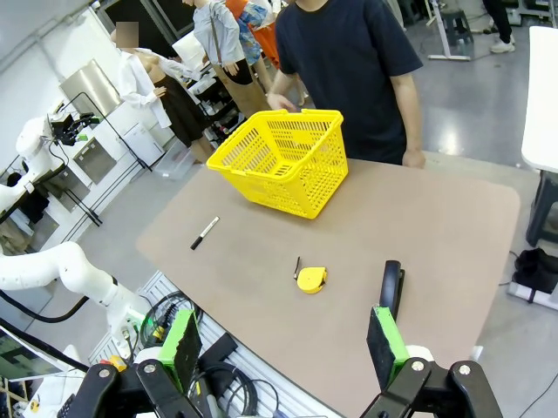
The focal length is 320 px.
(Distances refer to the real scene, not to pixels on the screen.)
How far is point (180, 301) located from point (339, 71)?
925 mm

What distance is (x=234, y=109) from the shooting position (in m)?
3.331

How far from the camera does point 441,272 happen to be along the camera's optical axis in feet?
1.839

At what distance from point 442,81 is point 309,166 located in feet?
8.797

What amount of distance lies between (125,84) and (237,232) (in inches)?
75.38

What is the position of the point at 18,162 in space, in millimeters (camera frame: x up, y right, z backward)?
(732, -3624, -3270)

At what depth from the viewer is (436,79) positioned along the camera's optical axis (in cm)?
264.7

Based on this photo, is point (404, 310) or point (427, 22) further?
point (427, 22)

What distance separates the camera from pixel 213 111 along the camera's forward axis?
3158 mm

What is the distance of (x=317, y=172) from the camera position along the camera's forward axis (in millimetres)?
746

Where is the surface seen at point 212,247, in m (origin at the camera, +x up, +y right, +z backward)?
(-0.099, -0.203, -0.935)

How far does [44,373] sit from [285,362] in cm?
96.7

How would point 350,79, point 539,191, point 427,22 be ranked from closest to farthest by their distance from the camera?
point 350,79 → point 539,191 → point 427,22

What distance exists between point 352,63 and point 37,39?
4.583 meters

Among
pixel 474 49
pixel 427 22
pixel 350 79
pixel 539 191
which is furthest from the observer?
pixel 427 22

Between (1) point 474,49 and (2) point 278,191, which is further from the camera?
(1) point 474,49

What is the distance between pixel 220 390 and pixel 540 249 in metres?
1.498

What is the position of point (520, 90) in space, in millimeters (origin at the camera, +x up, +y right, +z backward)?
(1108, 2139, -2050)

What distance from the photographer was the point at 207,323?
93.2 centimetres

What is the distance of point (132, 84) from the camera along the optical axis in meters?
2.135

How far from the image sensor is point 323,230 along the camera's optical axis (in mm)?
778

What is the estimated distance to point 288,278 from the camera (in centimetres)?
73.2

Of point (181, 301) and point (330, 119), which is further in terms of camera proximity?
point (181, 301)
